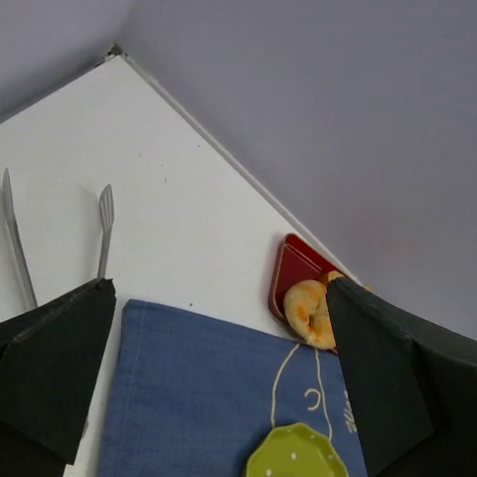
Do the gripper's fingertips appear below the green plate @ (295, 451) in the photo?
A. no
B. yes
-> A.
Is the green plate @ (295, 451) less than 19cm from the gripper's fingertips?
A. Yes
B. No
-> B.
